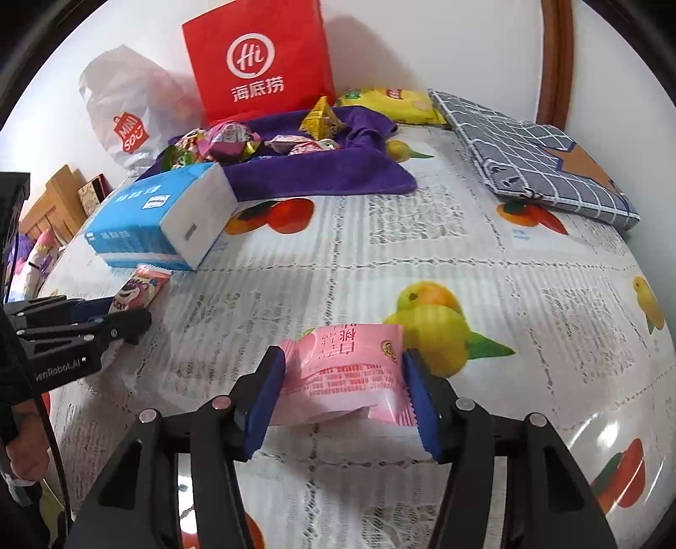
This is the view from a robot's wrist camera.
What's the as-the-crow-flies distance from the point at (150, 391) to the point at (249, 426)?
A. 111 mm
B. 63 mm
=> A
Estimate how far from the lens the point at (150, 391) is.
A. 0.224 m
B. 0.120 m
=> B
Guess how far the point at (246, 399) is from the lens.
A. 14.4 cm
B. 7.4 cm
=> B
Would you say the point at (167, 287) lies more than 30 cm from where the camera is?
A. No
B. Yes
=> A
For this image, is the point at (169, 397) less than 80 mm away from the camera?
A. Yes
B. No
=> B
